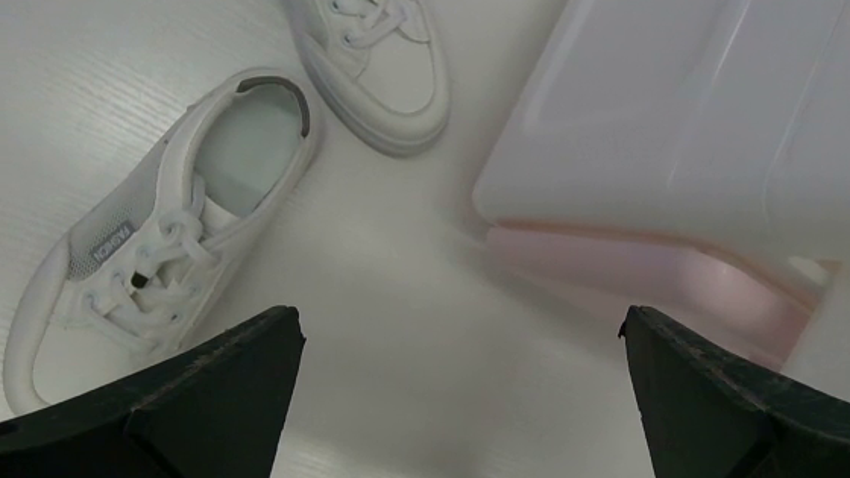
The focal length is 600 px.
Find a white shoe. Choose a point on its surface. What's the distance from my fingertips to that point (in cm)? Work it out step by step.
Where the fingertips would meet: pixel (462, 317), depth ≈ 14.9 cm
White shoe: pixel (122, 290), depth ≈ 30.2 cm
Forward = object depth - fingertip depth = 30.2 - 14.9 = 15.3 cm
Right of the fingertips ≈ -18.1 cm
Down from the fingertips ≈ 0.3 cm
Distance = √(forward² + right² + down²) = √(15.3² + (-18.1)² + 0.3²) = 23.7 cm
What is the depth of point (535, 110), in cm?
33.4
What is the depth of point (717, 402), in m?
0.09
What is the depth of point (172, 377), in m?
0.10
